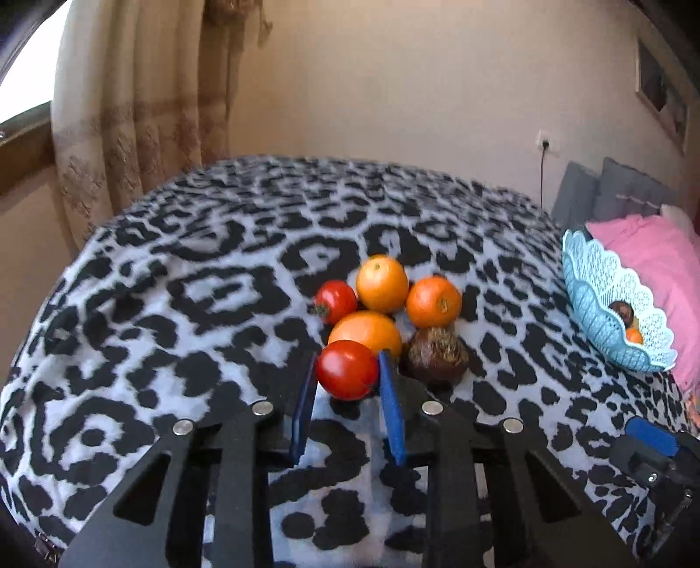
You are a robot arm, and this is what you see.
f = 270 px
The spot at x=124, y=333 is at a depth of 14 centimeters.
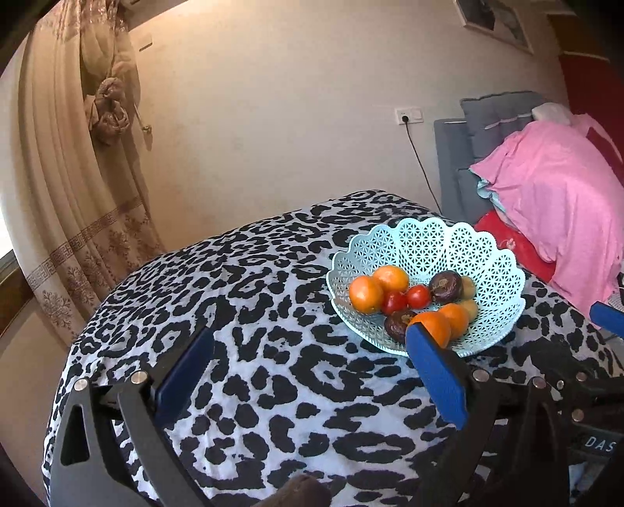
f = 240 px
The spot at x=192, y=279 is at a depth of 41 centimeters.
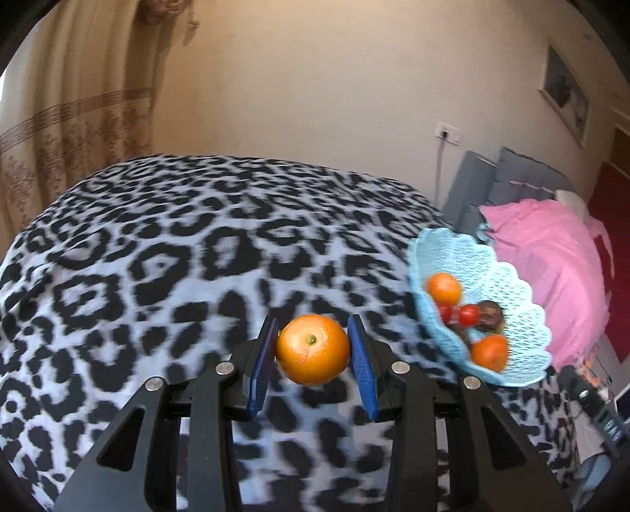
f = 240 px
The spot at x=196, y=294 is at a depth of 20 centimeters.
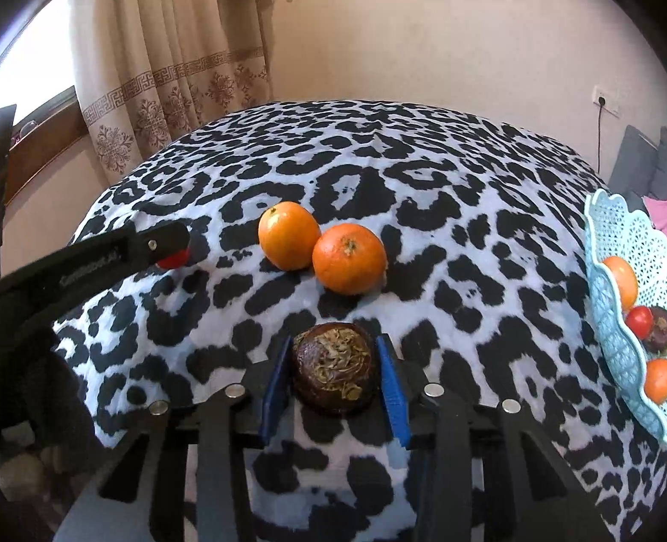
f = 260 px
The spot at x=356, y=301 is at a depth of 15 centimeters.
